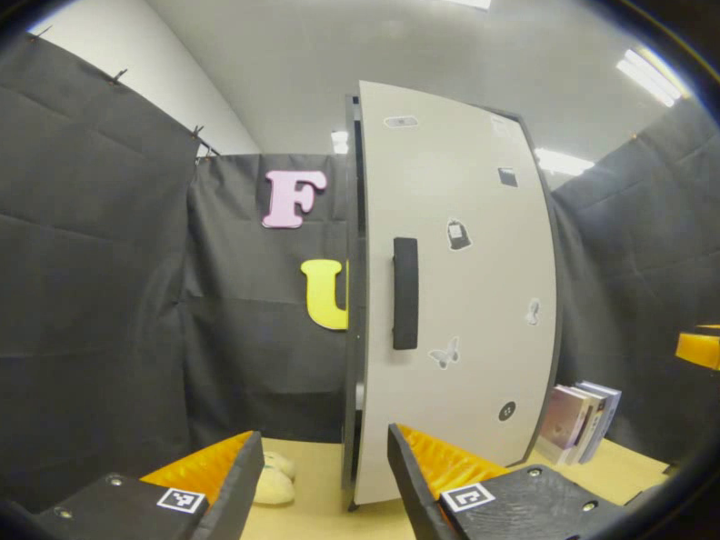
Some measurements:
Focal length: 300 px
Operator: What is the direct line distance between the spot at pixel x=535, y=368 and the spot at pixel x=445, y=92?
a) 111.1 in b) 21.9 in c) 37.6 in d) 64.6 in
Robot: a
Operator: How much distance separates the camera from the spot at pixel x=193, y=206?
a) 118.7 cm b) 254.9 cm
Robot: a
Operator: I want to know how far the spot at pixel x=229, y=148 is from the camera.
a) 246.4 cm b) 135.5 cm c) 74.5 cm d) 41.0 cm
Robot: a
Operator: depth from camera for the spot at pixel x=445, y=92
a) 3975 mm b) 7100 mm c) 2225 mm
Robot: c
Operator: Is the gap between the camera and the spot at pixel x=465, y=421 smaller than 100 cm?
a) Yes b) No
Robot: a
